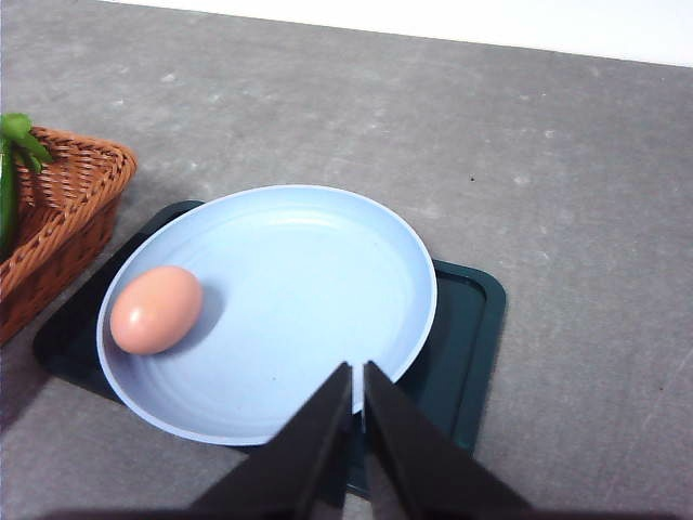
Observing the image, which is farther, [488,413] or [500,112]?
[500,112]

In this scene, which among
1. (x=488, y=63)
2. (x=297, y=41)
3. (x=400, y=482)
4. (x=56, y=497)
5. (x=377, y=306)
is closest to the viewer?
(x=400, y=482)

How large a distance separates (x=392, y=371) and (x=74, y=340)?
199mm

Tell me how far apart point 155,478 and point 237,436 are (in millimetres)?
49

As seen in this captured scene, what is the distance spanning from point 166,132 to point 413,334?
0.345 meters

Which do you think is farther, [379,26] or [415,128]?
[379,26]

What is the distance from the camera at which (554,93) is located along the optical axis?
0.520 m

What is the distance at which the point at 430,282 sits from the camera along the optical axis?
0.289 m

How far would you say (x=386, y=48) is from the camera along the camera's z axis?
611mm

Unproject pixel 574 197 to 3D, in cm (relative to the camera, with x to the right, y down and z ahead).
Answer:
(17.7, -5.0, 39.8)

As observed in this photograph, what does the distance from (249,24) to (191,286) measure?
0.517m

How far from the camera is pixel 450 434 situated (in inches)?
10.05

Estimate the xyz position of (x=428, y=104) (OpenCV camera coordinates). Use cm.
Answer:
(7.5, -16.1, 51.0)

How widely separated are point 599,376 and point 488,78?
0.377 metres

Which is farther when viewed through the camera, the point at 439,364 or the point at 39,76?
the point at 39,76

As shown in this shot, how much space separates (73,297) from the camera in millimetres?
326

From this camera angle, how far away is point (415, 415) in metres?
0.093

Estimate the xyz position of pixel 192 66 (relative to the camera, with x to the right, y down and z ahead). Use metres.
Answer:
(-0.195, -0.229, 0.587)

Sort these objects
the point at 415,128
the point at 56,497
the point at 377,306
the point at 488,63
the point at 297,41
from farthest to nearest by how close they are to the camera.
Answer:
the point at 297,41 → the point at 488,63 → the point at 415,128 → the point at 377,306 → the point at 56,497

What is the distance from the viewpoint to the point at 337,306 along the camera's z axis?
1.020ft

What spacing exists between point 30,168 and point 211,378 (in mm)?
233

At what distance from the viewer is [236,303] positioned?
1.036ft

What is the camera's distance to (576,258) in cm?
35.0
